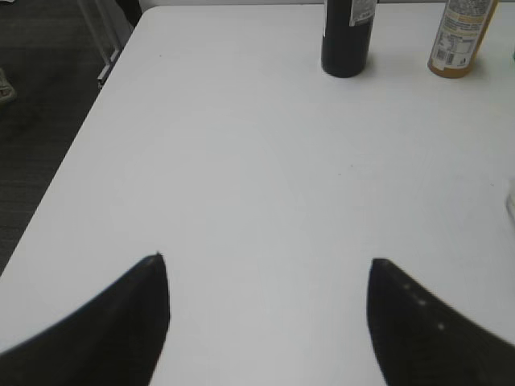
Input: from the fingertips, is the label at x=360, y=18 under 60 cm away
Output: Yep
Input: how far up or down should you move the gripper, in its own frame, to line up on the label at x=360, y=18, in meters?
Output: Go 0.085 m up.
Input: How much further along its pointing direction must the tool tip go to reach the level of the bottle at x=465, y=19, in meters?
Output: About 0.380 m, forward only.
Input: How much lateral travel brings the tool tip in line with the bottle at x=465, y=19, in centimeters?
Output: For the bottle at x=465, y=19: 22.6 cm right.
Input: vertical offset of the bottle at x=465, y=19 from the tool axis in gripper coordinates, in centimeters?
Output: It's 8.3 cm up.
